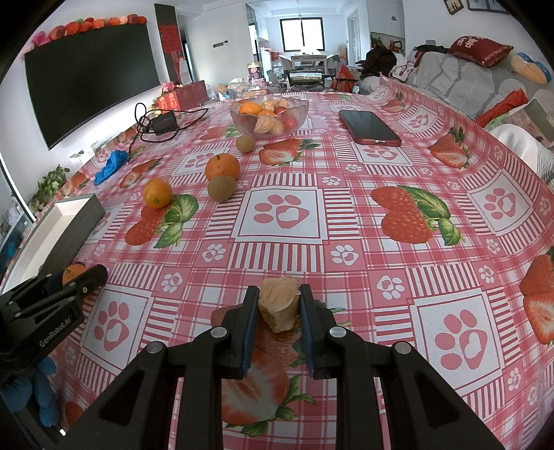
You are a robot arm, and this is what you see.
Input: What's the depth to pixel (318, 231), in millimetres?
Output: roughly 165 millimetres
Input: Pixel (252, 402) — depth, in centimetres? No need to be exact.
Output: roughly 9 centimetres
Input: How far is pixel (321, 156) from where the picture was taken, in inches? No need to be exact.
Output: roughly 10 inches
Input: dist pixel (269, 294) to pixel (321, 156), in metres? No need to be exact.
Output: roughly 0.20 metres
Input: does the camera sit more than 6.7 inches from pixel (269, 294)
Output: no
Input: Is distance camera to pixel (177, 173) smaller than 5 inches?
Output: no
